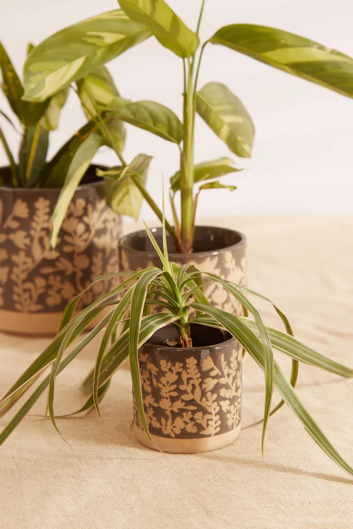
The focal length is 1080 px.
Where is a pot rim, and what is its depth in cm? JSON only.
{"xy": [176, 255], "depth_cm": 121.8}
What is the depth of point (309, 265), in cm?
166.7
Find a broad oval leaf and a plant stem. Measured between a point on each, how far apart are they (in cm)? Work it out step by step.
Broad oval leaf: at (79, 52), depth ≈ 118.3 cm
Plant stem: at (187, 165), depth ≈ 125.4 cm
Offset in the image plane ≈ 16.9 cm
Depth offset = 125.4 - 118.3 = 7.1 cm
Straight-line distance = √(offset in the image plane² + depth offset²) = √(16.9² + 7.1²) = 18.3 cm
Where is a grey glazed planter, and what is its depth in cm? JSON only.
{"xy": [191, 393], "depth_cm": 104.9}
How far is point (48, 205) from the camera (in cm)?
132.8
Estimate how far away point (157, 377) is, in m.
1.053
